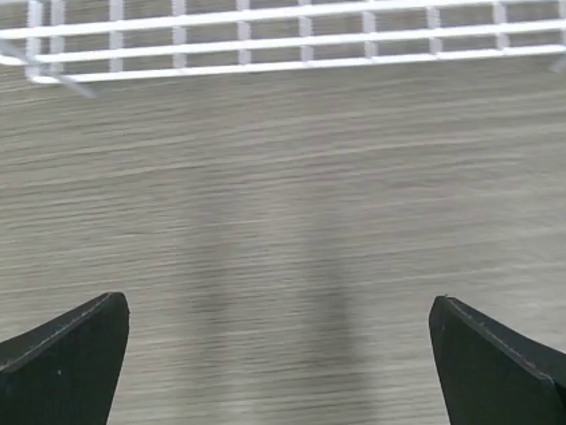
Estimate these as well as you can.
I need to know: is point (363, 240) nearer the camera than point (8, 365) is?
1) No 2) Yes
1
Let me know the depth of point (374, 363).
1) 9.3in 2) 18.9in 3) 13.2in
1
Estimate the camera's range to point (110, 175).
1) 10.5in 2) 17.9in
1
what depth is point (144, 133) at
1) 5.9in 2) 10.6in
2
